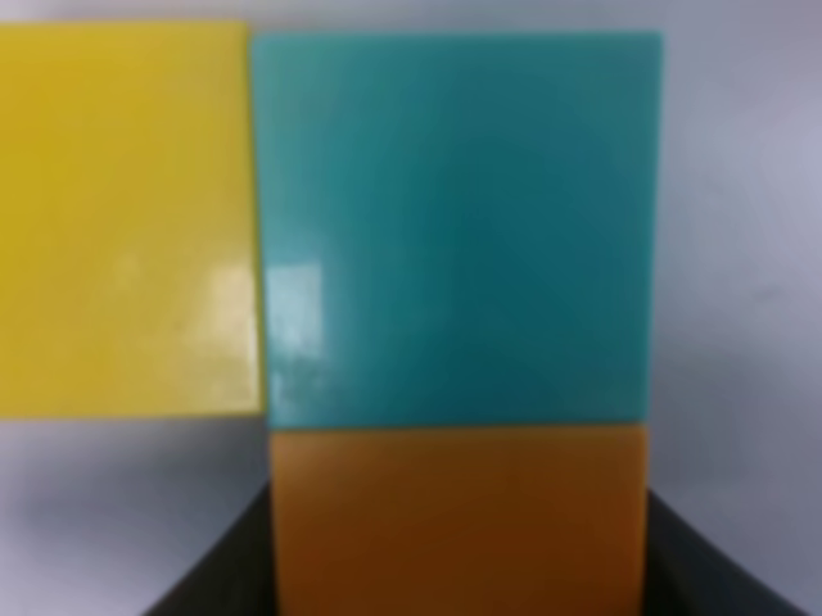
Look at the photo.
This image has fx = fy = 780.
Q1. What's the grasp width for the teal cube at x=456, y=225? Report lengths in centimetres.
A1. 4.4cm

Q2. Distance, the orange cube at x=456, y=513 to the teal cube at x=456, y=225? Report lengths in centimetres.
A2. 3.5cm

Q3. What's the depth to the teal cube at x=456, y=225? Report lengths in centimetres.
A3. 8.8cm

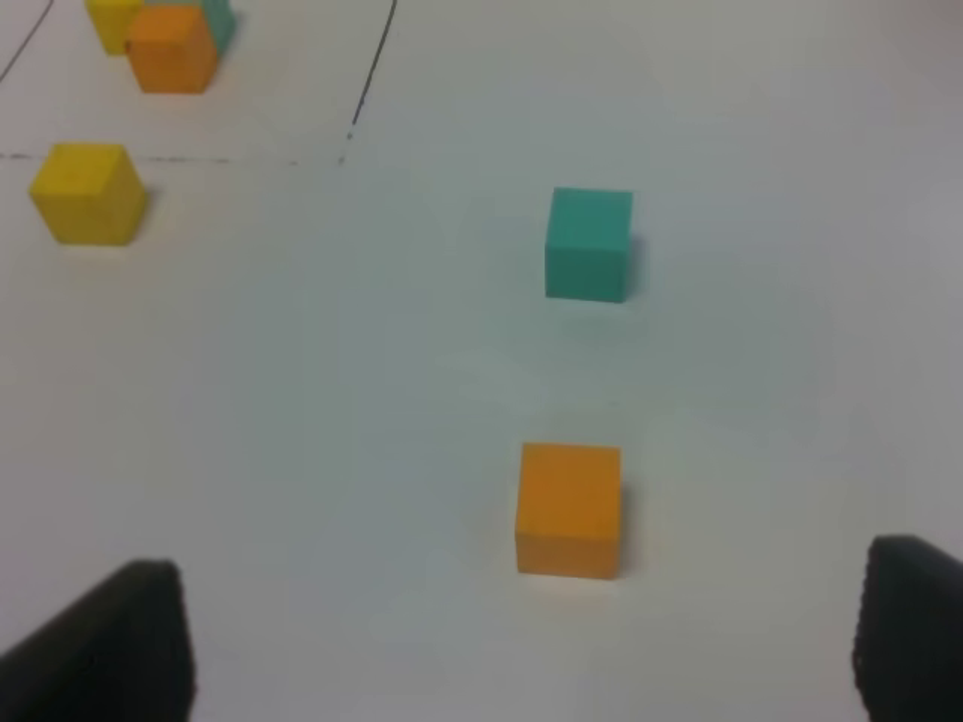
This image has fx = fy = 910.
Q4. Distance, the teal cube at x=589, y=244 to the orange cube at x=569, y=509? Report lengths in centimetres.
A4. 14.3cm

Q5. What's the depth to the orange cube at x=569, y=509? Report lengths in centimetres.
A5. 35.6cm

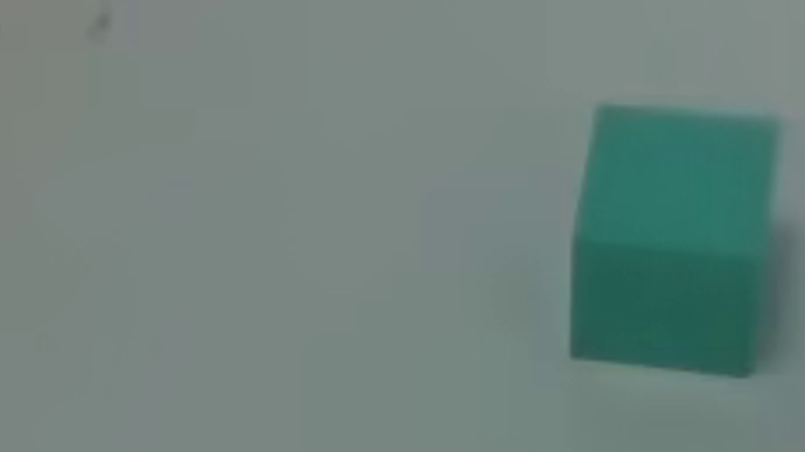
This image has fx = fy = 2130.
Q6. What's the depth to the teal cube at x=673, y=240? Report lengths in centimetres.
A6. 44.1cm

